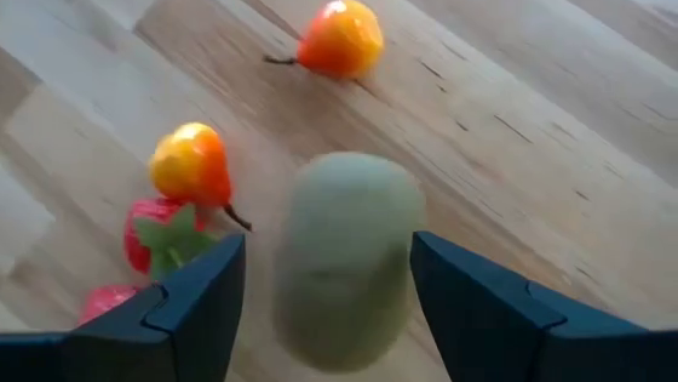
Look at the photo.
Need to align with the pale green oval fruit located at (x=356, y=214): what's my horizontal and vertical correction? Give it in centimeters. Just the number. Use signs: + is right and down. Answer: [+0.6, -0.6]
From the fingertips, how far forward (along the gripper axis) is the pale green oval fruit located at (x=356, y=214)? Give it in centimeters. Just the number. Answer: 0.7
Relative to the gripper's current aim, how far over and up or down is the orange-and-yellow pear-shaped toy fruit located at (x=343, y=44)? Give it in centimeters. Just the number. Positive means right and down. Answer: [+0.7, -5.1]
Would the gripper still be short of the orange-and-yellow pear-shaped toy fruit located at (x=343, y=44) after advancing 8.7 cm in the direction it points? Return a boolean. Answer: False
